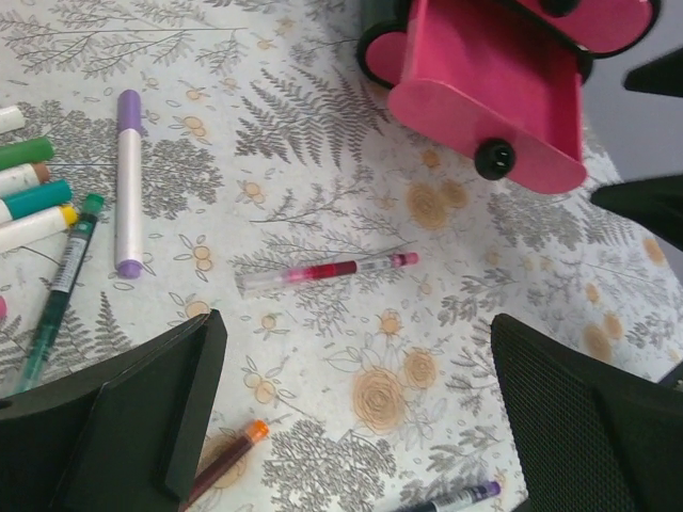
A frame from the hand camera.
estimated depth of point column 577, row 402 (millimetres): 86
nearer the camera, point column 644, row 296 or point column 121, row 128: point column 121, row 128
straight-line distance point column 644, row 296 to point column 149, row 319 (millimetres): 520
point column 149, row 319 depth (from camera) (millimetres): 253
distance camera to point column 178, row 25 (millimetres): 344
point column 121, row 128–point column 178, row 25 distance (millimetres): 113
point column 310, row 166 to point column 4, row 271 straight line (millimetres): 200
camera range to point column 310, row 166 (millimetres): 350
